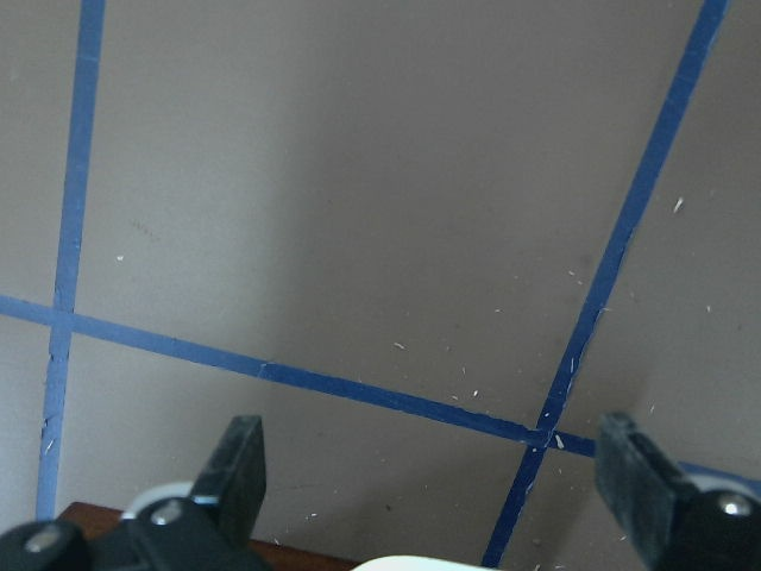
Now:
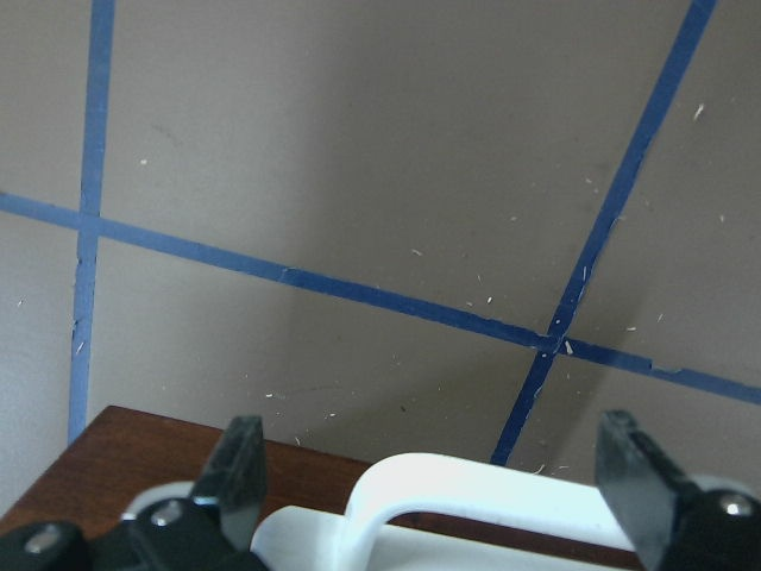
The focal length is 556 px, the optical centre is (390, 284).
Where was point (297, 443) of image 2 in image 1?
[276, 543]
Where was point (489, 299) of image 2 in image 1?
[475, 392]
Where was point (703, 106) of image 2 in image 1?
[682, 199]
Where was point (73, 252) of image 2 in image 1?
[45, 348]
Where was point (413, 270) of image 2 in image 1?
[395, 364]
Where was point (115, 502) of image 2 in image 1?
out of view
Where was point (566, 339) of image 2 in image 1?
[556, 433]
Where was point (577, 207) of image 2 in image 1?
[561, 299]
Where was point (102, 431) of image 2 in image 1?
hidden
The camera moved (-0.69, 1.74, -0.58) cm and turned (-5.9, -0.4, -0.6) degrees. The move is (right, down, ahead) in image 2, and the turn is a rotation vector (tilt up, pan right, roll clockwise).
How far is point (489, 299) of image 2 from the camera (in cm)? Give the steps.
In image 1: (475, 392)
Lens distortion: small
Corrected for the turn = (475, 392) rotated by (5.9, 0.4, 0.6) degrees = (477, 335)
Disparity in y = 335 − 299 = 36 px
Pixels from centre = 335 − 284 = 51 px
Depth = (focal length × move down − pixels from centre × move ahead) / disparity = (556 × 1.74 − 51 × (-0.58)) / 36 = (967.44 − (-29.58)) / 36 = 997.02 / 36 = 27.7 cm
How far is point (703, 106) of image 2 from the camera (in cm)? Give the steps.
In image 1: (682, 199)
Lens distortion: small
Corrected for the turn = (682, 199) rotated by (5.9, 0.4, 0.6) degrees = (694, 142)
Disparity in y = 142 − 106 = 36 px
Pixels from centre = 142 − 284 = -142 px
Depth = (focal length × move down − pixels from centre × move ahead) / disparity = (556 × 1.74 − (-142) × (-0.58)) / 36 = (967.44 − 82.36) / 36 = 885.08 / 36 = 24.6 cm
